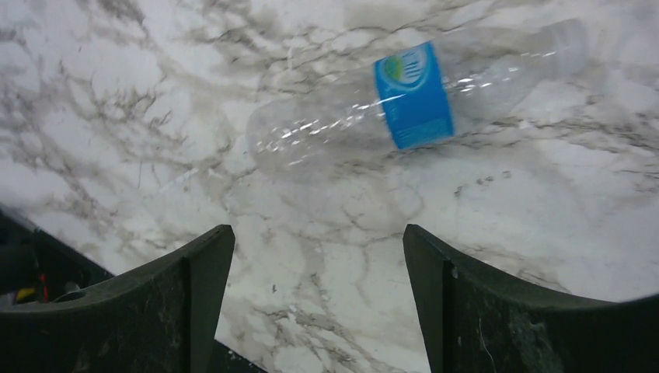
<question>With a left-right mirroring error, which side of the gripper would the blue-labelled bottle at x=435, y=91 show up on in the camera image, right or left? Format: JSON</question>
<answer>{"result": "left"}</answer>
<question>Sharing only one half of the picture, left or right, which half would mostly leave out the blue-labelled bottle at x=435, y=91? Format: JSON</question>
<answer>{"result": "left"}</answer>
